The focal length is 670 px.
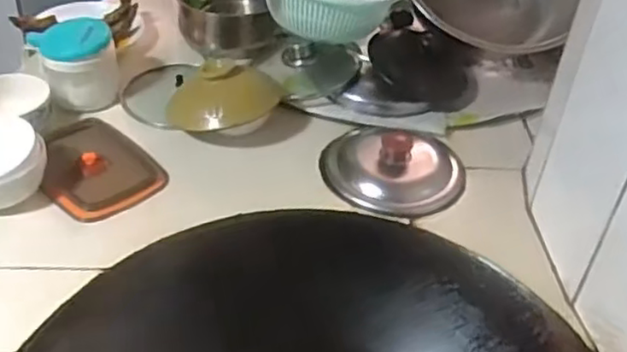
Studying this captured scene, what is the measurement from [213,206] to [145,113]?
0.738 feet

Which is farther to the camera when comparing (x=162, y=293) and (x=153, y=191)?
(x=153, y=191)

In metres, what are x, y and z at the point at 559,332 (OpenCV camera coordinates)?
(0.258, 0.164, 0.696)

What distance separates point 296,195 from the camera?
826 mm

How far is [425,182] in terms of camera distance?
859 millimetres

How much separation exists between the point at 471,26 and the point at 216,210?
1.951 feet

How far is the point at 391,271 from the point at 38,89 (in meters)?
0.526

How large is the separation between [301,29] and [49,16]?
438 millimetres

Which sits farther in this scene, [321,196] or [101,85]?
[101,85]

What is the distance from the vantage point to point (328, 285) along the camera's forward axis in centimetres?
80.3

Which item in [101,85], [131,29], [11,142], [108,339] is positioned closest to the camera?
[108,339]

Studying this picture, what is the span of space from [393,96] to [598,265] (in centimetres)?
40.8

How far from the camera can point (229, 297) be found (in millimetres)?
779

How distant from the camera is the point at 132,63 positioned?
1.035 m

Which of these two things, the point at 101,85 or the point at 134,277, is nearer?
the point at 134,277

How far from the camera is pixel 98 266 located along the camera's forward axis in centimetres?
72.6

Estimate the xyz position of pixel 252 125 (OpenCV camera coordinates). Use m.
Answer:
(-0.080, -0.067, 0.875)

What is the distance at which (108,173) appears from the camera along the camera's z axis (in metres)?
0.838

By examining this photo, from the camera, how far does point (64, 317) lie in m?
0.671

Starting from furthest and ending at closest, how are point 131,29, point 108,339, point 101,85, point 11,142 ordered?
point 131,29, point 101,85, point 11,142, point 108,339

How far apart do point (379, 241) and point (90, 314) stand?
0.336 meters

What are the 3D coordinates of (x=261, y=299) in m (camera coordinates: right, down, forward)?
(-0.061, 0.147, 0.790)

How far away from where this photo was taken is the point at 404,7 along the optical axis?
3.436 ft
